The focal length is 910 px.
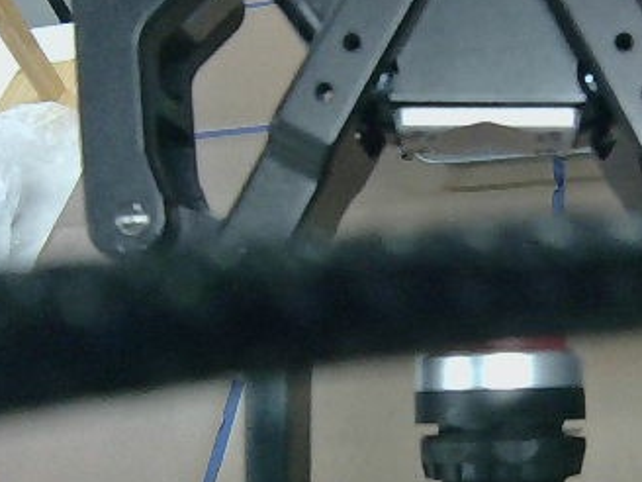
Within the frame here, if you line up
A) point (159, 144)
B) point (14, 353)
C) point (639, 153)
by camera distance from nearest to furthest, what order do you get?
point (14, 353) < point (639, 153) < point (159, 144)

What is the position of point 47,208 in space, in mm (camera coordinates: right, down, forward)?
(-270, -31, 952)

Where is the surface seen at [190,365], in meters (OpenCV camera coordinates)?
(-0.015, 0.014, 0.107)

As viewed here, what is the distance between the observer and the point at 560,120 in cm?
14.4

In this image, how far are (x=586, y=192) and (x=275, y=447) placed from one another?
24.66 inches

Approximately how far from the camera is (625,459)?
0.544 meters

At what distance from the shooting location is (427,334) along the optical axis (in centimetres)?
11.8

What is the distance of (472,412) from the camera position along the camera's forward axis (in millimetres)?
142

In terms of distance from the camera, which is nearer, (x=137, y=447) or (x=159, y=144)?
(x=159, y=144)

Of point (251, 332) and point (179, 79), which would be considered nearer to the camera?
point (251, 332)

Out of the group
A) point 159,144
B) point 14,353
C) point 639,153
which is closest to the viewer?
point 14,353

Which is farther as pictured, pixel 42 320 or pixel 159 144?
pixel 159 144

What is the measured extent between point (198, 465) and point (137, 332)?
566mm

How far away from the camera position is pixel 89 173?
156mm

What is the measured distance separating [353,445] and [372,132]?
48.8 cm

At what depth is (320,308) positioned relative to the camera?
0.113 metres

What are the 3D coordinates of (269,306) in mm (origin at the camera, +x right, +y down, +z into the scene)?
(-6, 8, 111)

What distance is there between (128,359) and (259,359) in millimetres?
15

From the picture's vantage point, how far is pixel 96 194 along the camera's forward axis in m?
0.155

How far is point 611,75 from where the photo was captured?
0.453ft

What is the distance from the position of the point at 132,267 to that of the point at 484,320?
0.046 m

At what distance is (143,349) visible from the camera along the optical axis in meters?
0.105

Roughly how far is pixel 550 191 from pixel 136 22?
0.617m
